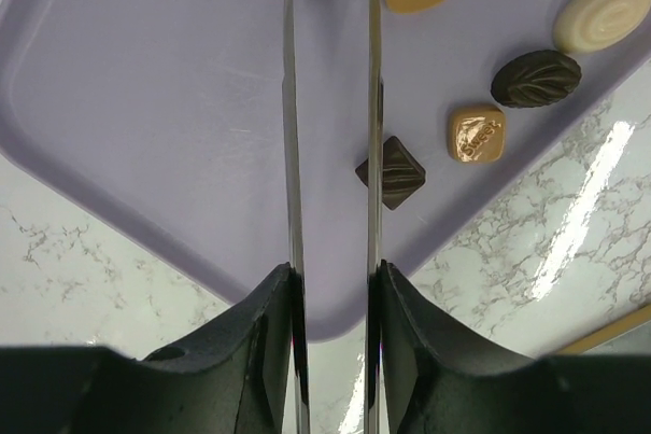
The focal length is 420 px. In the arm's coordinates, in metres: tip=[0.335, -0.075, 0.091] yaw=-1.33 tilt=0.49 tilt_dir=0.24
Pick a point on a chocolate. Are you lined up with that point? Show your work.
Chocolate: pixel (538, 79)
Where the gripper would land: (335, 200)
Gap right in the image ≈ 0.088 m
Gap up in the image ≈ 0.062 m
Image right, in the arm's axes = (cos(yaw), sin(yaw)) = (cos(-1.33), sin(-1.33)) = (0.238, -0.971)
Image up, in the arm's axes = (-sin(yaw), cos(yaw)) = (0.971, 0.238)
Move = gap right × image right + gap up × image up = 0.088 × (0.238, -0.971) + 0.062 × (0.971, 0.238) = (0.081, -0.071) m
Target = tip + move = (0.335, -0.075) + (0.081, -0.071) = (0.416, -0.146) m
Distance to move = √(0.081² + (-0.071)²) = 0.108 m
Lined up (within 0.02 m)? 0.108 ≥ 0.02, so no
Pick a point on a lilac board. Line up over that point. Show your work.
Lilac board: pixel (136, 73)
Where the gripper would land: (335, 200)
Gap right in the image ≈ -0.092 m
Gap up in the image ≈ 0.064 m
Image right, in the arm's axes = (cos(yaw), sin(yaw)) = (cos(-1.33), sin(-1.33)) = (0.238, -0.971)
Image up, in the arm's axes = (-sin(yaw), cos(yaw)) = (0.971, 0.238)
Move = gap right × image right + gap up × image up = -0.092 × (0.238, -0.971) + 0.064 × (0.971, 0.238) = (0.040, 0.105) m
Target = tip + move = (0.335, -0.075) + (0.040, 0.105) = (0.375, 0.030) m
Distance to move = √(0.040² + 0.105²) = 0.112 m
Lined up already (within 0.02 m)? 0.112 ≥ 0.02, so no
